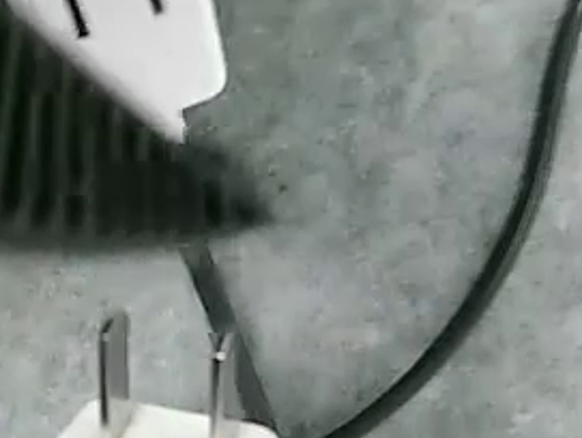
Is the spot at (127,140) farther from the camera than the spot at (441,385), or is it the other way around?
the spot at (441,385)
